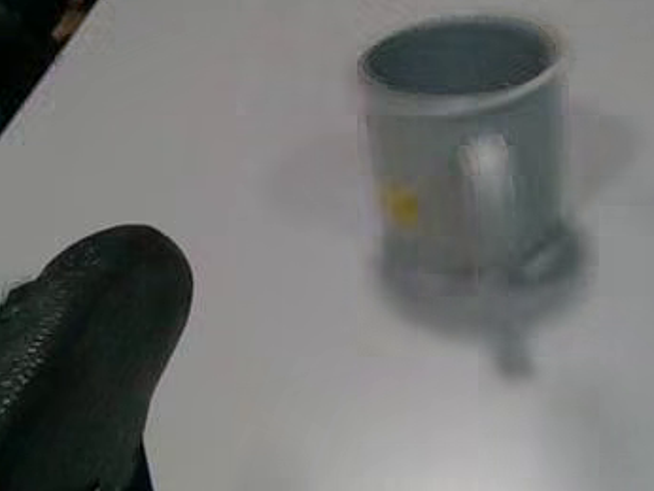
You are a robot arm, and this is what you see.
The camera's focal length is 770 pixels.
Input: Which is further into the scene, point x=617, y=225 or point x=477, y=118? Answer in a sentence.
Output: Of point x=617, y=225 and point x=477, y=118, the one sitting further away is point x=617, y=225.
Input: Measure point x=481, y=310 to point x=609, y=255, straight line. [inches] Answer in a sentence.
Output: The straight-line distance between point x=481, y=310 and point x=609, y=255 is 2.4 inches.
Input: Is it the case that point x=481, y=310 lies farther from the camera than point x=388, y=480? Reply YES or NO.
Output: YES
Input: Tell me the distance between the camera and point x=430, y=121. [inches] Answer in a sentence.
Output: From the lens, point x=430, y=121 is about 10.9 inches away.
Input: How far does point x=397, y=136 lie from the point of view of this shot? [inches] Answer in a sentence.
Output: The depth of point x=397, y=136 is 11.4 inches.
Input: How much distance lies between point x=397, y=136 and point x=617, y=225, point to point? [inches] Answer in a sentence.
Output: From point x=397, y=136 to point x=617, y=225 it is 4.4 inches.
Input: Depth to point x=609, y=255, please. [inches] Answer in a sentence.
Output: Along the camera's viewing axis, point x=609, y=255 is 12.5 inches out.
